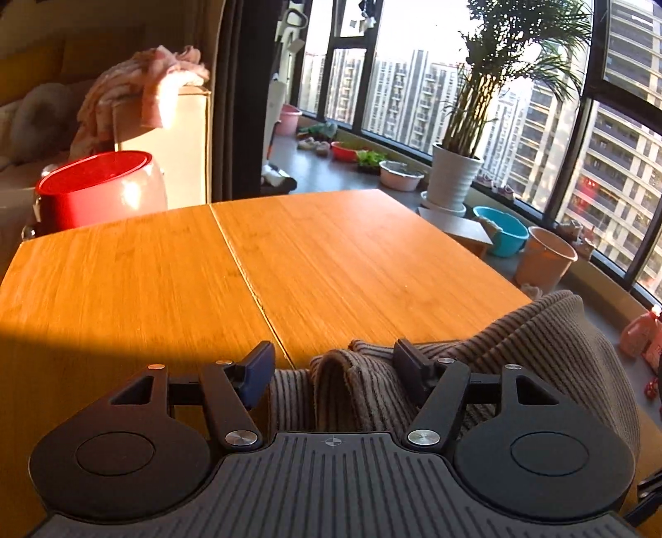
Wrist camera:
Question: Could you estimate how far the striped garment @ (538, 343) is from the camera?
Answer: Estimated at 11.9 cm.

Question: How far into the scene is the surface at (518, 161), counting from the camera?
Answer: The camera is 167.0 cm from the surface at (518, 161).

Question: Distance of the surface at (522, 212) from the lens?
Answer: That's 168.3 cm.

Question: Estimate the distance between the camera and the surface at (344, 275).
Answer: Somewhere near 28.4 cm.

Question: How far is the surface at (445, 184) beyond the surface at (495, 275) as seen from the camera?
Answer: The gap is 139.2 cm.

